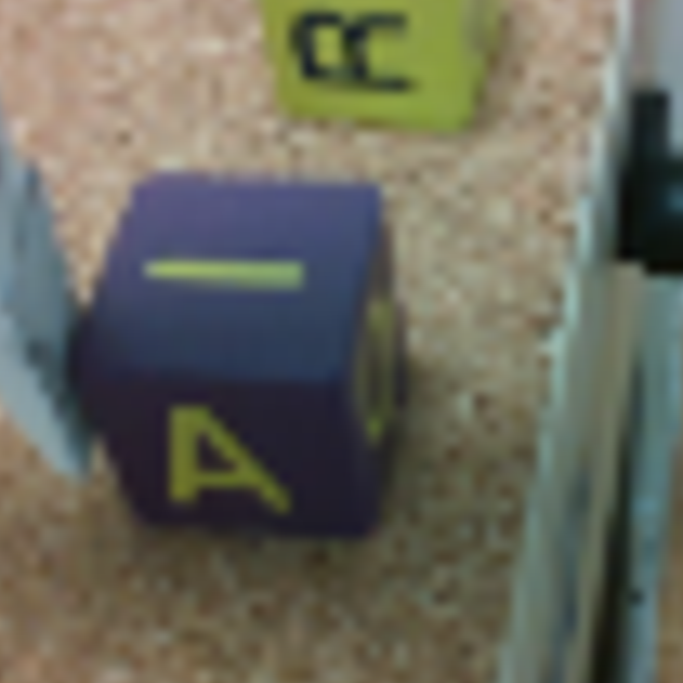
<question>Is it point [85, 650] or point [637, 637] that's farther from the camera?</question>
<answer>Of point [85, 650] and point [637, 637], the one farther from the camera is point [637, 637].</answer>
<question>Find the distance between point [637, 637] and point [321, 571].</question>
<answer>The distance of point [637, 637] from point [321, 571] is about 26.9 cm.</answer>
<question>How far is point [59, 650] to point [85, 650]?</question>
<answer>Measured point to point, point [59, 650] and point [85, 650] are 0.3 cm apart.</answer>
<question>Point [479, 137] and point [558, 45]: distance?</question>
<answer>The vector from point [479, 137] to point [558, 45] has a length of 2.8 cm.</answer>
